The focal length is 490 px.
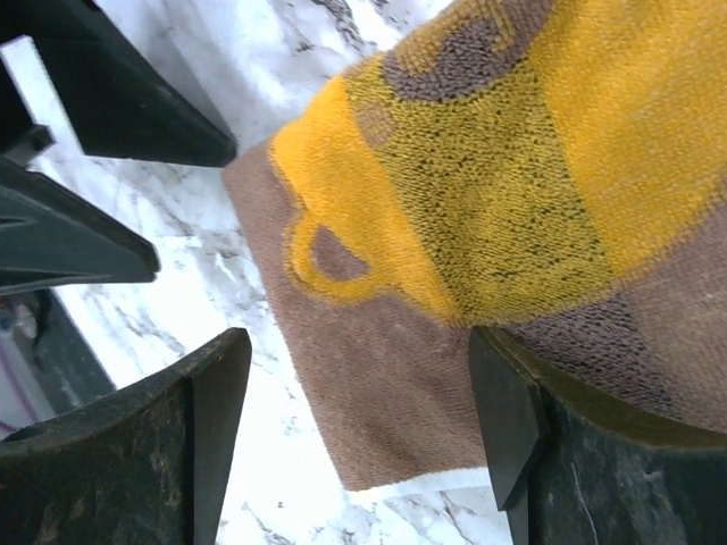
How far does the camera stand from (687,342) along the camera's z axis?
11.6cm

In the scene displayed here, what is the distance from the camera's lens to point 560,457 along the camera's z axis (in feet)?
0.252

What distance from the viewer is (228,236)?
0.236m

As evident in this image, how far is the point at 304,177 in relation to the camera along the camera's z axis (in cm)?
16.1

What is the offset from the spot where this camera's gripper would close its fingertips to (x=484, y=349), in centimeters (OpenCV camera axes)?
(3.3, 0.1, -2.0)

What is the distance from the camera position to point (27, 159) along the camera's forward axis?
21.4 cm

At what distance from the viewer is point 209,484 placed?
11.2cm

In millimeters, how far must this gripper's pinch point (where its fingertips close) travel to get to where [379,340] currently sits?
23

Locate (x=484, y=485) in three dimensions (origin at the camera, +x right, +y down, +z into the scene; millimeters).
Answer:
(44, 77, 176)

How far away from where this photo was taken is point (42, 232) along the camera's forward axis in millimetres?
153

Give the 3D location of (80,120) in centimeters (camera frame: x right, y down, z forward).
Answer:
(-12.3, -6.6, 21.8)

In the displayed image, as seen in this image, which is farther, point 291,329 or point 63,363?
point 63,363

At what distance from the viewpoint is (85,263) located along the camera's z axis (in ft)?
0.528

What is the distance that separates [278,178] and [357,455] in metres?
0.105

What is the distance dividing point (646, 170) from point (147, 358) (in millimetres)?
300

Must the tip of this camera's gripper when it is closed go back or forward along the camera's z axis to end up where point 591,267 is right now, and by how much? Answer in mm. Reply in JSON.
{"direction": "back", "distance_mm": 27}

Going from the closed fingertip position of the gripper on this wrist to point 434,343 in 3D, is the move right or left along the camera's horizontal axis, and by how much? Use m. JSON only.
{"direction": "right", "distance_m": 0.024}

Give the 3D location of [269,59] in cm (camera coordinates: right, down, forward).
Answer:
(-3.6, -8.3, 19.3)

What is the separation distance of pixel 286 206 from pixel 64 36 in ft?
0.379

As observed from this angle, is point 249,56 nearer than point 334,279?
No

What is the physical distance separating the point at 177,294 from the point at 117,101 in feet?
0.354

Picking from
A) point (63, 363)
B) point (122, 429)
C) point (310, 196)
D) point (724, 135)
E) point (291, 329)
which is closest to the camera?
point (122, 429)

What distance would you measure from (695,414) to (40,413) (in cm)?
54.2

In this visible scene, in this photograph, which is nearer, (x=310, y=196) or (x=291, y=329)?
(x=310, y=196)

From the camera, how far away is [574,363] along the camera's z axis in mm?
134

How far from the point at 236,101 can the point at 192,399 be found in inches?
5.82

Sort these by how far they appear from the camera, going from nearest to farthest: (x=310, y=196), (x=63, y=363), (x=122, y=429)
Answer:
(x=122, y=429)
(x=310, y=196)
(x=63, y=363)
